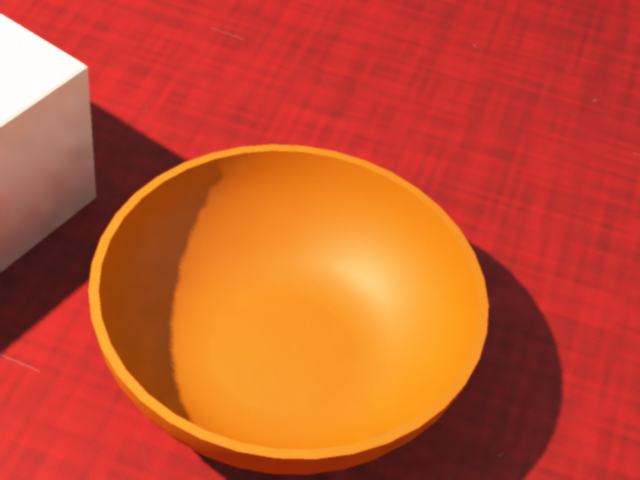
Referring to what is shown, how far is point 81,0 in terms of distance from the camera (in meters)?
0.510

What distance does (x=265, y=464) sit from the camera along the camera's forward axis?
0.328 metres

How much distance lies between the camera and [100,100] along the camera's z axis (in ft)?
1.538

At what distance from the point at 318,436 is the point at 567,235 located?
0.138m

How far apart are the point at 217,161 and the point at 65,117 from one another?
0.174 feet

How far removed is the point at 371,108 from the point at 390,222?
0.090m

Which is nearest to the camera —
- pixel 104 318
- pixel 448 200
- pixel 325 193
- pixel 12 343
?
pixel 104 318

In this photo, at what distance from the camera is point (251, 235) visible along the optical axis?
16.26 inches

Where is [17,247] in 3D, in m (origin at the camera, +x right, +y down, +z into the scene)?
(-0.106, 0.003, 0.406)

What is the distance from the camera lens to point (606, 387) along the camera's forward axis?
400 millimetres

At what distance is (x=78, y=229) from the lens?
1.388ft

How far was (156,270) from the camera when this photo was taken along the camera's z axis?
1.291ft

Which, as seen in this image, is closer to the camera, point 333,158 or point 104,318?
point 104,318

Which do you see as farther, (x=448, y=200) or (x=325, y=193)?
(x=448, y=200)

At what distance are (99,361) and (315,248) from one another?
8.6 centimetres

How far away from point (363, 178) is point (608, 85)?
158 mm

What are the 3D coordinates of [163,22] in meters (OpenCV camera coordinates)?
(-0.068, -0.095, 0.505)

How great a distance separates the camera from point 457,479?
370 millimetres

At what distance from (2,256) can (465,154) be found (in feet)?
0.612

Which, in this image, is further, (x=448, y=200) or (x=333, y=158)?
(x=448, y=200)

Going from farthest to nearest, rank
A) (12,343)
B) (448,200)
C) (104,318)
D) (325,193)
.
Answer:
(448,200)
(325,193)
(12,343)
(104,318)

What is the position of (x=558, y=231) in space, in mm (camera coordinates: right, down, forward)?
(92, -3, 447)

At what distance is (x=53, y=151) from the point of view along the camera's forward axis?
1.294 ft
